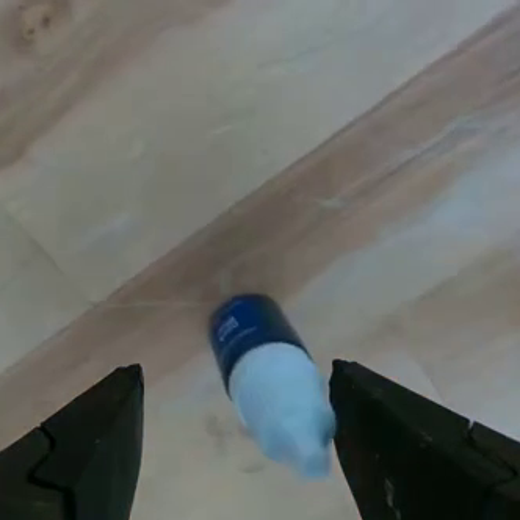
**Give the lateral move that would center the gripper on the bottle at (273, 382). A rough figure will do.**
7 millimetres to the right

